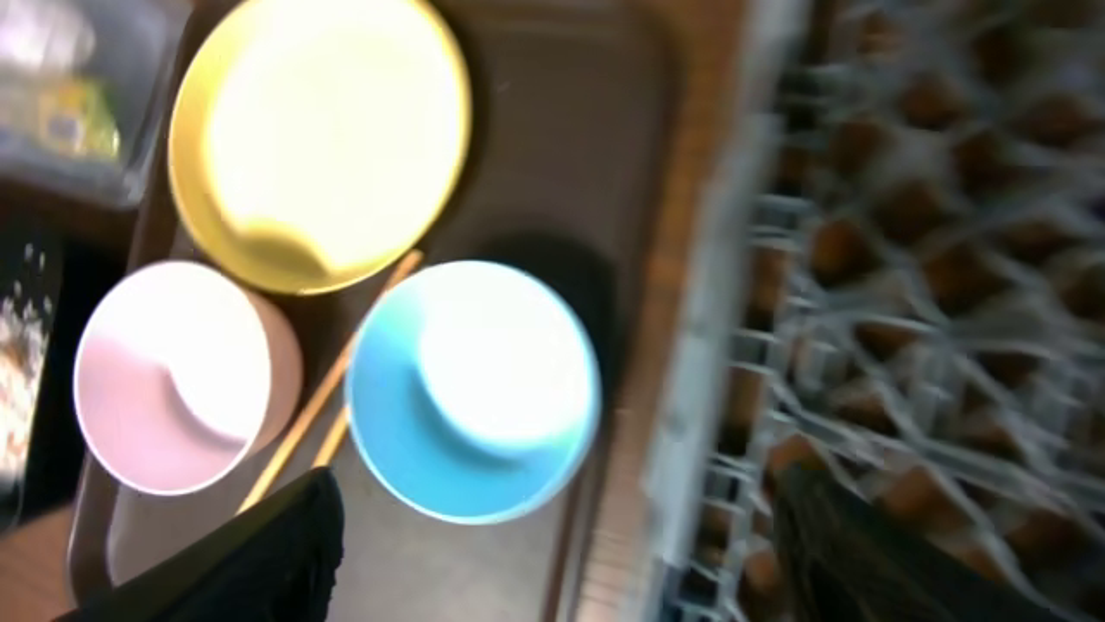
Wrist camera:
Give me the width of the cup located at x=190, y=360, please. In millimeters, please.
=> My estimate is 124 millimeters.
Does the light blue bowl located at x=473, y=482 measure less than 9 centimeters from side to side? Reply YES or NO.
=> NO.
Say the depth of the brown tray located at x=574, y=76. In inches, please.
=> Close to 11.9 inches.
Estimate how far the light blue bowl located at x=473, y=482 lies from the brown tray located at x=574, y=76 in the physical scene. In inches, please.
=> Just about 8.7 inches.
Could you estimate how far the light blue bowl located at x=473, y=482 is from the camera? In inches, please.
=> It's about 11.1 inches away.
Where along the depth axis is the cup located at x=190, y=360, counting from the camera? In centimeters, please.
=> About 32.7 centimeters.
